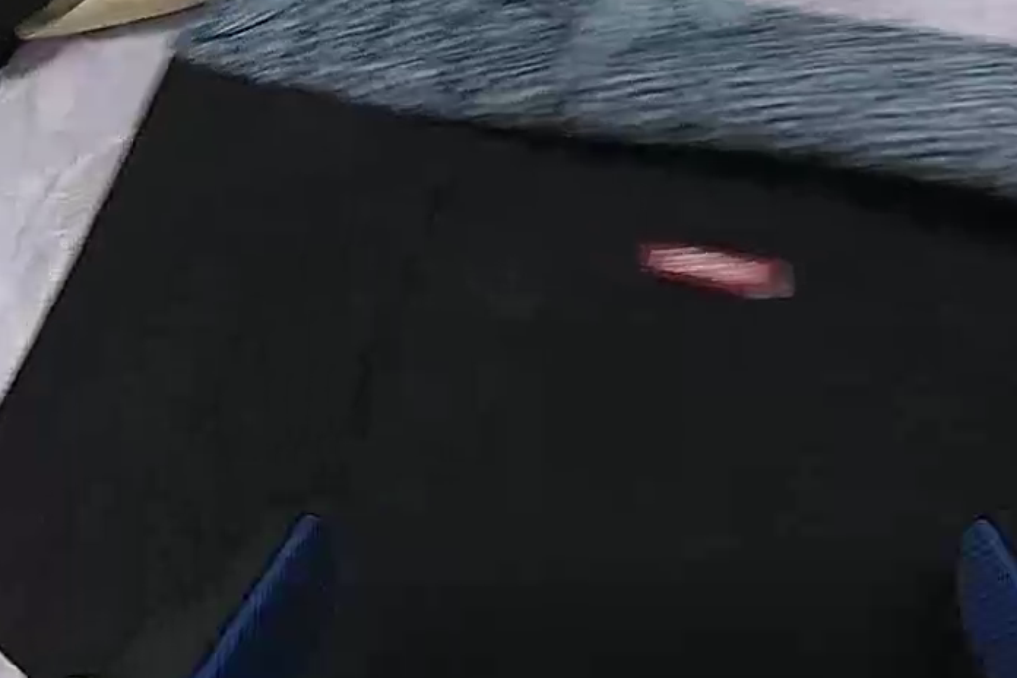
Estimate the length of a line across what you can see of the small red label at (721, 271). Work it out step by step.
Physical size ≈ 2.6 cm
Opposite edges: (638, 254), (793, 286)
Size in the image = √((793 − 638)² + (286 − 254)²) = 158 px
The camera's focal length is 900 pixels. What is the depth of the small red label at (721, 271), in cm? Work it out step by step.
Depth = focal length × physical size ÷ size in the image = 900 × 2.6 ÷ 158 = 14.8 cm
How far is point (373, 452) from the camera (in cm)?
14.5
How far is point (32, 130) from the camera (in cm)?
20.8
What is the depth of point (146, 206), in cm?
18.1
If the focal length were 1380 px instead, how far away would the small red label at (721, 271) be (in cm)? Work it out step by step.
Depth = focal length × physical size ÷ size in the image = 1380 × 2.6 ÷ 158 = 22.7 cm
